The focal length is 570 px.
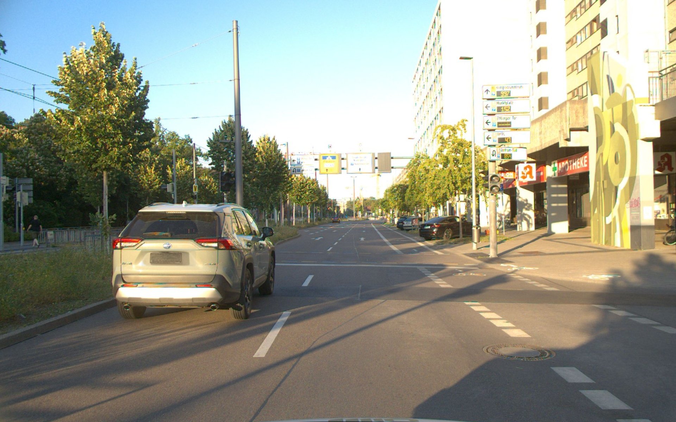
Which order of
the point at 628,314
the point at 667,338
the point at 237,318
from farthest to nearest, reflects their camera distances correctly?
1. the point at 628,314
2. the point at 237,318
3. the point at 667,338

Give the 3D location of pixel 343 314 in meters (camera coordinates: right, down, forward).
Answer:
(0.01, 1.57, 8.79)

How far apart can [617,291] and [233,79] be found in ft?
61.4

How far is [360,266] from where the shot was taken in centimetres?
1752

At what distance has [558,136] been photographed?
2957 centimetres

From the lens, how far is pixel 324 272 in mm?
15737

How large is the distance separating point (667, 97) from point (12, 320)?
2245 centimetres

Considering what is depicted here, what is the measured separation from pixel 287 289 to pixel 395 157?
148ft

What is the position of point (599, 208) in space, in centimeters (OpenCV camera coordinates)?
(1153, 3, 2561)

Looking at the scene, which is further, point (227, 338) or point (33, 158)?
point (33, 158)

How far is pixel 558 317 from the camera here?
839 cm

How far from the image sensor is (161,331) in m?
7.47

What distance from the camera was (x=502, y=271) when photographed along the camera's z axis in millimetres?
16392

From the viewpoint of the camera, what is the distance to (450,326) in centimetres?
772

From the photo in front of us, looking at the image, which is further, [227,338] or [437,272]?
[437,272]

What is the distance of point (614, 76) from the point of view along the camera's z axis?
2375 centimetres

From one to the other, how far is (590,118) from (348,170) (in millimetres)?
31471

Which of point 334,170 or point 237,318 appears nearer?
point 237,318

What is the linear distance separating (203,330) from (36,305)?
3.16m

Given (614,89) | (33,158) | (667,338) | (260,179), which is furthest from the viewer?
(33,158)

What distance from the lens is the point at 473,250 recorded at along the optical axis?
2528cm

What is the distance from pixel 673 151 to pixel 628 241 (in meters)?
8.30

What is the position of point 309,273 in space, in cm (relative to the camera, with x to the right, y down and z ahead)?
(-91, 170, 1528)
